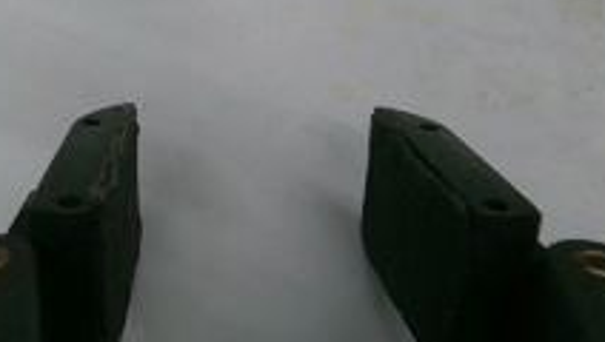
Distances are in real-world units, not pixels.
the spot at [326, 289] distance from the spot at [283, 52]: 5.0 centimeters
est. distance the spot at [426, 55] to the spot at [27, 95]: 8.3 centimeters
range the spot at [475, 240] to the spot at [389, 200]: 2.2 centimeters
